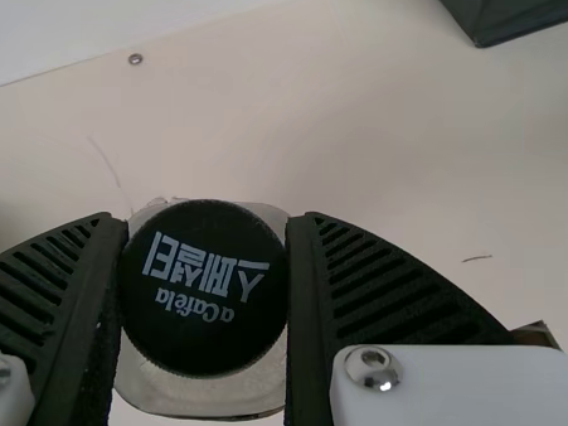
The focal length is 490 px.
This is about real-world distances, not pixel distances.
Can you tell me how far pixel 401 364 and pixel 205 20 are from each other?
19.22 inches

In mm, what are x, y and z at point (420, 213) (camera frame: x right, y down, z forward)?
(109, 0, 410)

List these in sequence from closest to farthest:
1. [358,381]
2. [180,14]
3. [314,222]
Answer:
[358,381] < [314,222] < [180,14]

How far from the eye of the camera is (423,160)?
0.431m

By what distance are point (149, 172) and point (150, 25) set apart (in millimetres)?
161

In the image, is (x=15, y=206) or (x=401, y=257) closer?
(x=401, y=257)

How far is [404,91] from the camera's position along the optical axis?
1.518ft

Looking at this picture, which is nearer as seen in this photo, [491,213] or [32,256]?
[32,256]

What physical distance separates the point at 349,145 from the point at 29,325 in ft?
1.239

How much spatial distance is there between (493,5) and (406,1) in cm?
9.2

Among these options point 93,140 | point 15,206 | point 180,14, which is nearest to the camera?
point 15,206

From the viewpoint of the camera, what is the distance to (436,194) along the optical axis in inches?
16.43

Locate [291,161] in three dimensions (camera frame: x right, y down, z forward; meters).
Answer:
(0.006, -0.045, 0.428)

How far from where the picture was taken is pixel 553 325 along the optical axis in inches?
14.71

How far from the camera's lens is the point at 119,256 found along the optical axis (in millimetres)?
107

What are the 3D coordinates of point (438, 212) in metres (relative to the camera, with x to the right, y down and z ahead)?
(0.125, -0.001, 0.410)

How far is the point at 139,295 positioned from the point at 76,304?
18 mm

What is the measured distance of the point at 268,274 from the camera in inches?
4.26

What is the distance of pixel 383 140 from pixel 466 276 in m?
0.133

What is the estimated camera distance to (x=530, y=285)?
386 millimetres

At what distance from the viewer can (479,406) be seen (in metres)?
0.066

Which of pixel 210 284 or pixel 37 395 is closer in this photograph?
pixel 37 395

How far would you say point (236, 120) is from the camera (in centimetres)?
44.6
